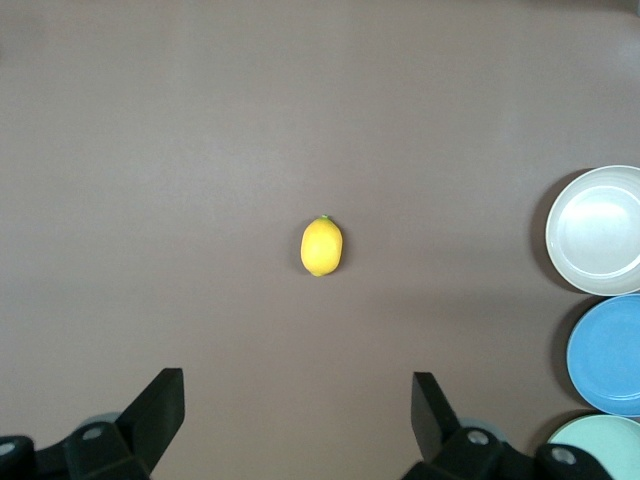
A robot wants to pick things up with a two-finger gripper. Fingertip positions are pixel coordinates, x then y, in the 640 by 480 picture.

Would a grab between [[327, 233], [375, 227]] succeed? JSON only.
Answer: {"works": false, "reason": "finger_hits_object"}

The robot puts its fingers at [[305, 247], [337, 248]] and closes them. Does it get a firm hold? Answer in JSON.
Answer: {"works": false, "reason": "too_narrow"}

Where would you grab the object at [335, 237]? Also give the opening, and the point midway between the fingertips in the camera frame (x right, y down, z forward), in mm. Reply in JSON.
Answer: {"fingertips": [[295, 245], [347, 245]], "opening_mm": 80, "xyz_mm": [-2, 2, 604]}

